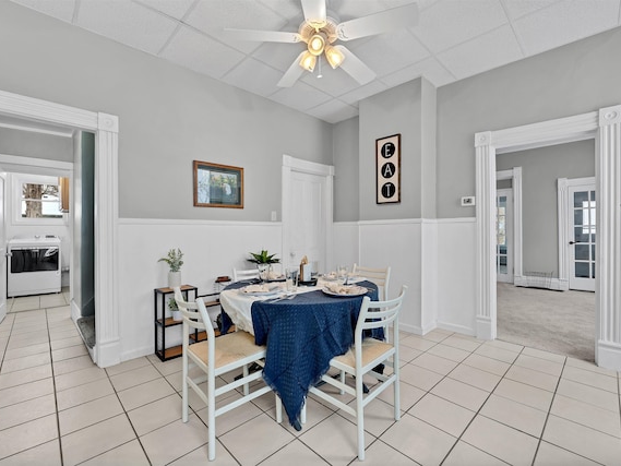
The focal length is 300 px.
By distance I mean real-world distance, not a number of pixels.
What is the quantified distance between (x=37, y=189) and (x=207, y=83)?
518 centimetres

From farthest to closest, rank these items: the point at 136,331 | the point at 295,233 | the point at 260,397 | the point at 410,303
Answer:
the point at 295,233 > the point at 410,303 > the point at 136,331 > the point at 260,397

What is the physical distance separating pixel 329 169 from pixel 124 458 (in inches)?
158

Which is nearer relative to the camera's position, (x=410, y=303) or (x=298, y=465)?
(x=298, y=465)

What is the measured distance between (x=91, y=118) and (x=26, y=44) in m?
0.63

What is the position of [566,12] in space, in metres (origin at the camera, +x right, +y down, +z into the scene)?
(2.09, -1.80, 2.43)

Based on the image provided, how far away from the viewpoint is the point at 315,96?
12.8 feet

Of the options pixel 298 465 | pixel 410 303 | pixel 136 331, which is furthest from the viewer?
pixel 410 303

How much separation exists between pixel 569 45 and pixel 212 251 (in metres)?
4.14

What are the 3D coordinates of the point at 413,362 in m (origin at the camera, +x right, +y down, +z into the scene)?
(0.96, 1.21, 2.81)

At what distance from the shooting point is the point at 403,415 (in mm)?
2031

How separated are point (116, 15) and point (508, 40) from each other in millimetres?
3444

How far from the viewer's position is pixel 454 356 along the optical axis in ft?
9.64

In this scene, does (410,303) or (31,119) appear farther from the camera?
(410,303)

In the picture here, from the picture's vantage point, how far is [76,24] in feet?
8.52

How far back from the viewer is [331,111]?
14.4 feet

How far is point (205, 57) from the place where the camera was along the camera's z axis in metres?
3.06

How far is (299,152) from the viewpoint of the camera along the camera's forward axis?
4362mm

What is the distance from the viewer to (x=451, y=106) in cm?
362

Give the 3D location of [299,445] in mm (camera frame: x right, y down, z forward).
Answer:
(-63, 1233, 1757)

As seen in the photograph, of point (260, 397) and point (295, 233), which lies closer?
point (260, 397)

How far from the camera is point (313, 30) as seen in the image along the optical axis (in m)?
2.31

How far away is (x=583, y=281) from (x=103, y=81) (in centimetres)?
814
